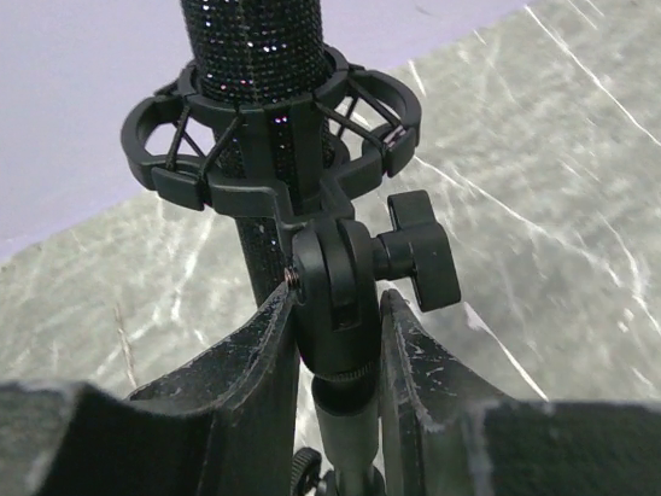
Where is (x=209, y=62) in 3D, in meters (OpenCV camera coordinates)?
(-0.034, -0.053, 0.150)

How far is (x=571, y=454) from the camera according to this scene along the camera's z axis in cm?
3.1

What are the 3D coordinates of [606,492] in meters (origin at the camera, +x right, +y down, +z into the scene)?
(0.016, 0.014, 0.030)

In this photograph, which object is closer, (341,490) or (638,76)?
(341,490)

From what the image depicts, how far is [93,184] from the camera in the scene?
19.17 inches

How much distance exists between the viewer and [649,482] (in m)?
0.030

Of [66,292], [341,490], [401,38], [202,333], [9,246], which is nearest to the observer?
[341,490]

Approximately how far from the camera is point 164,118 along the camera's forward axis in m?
0.182

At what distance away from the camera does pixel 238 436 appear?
0.069 meters

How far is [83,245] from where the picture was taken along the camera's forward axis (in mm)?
475

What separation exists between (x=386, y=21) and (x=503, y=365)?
0.352m

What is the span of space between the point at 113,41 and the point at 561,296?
390 mm

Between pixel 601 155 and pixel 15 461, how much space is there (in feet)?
1.460

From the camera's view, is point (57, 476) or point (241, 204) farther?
point (241, 204)

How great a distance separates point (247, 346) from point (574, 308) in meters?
0.288

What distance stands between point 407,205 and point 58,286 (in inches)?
16.17

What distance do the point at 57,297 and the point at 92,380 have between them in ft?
0.319

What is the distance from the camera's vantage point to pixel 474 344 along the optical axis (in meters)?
0.331

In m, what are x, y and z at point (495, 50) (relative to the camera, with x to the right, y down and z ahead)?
(0.168, -0.202, 0.515)

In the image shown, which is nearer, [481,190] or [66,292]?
[481,190]

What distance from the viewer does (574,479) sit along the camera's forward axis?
0.099 ft

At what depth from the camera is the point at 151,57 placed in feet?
1.448

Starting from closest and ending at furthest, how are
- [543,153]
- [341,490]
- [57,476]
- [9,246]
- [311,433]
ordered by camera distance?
[57,476], [341,490], [311,433], [543,153], [9,246]
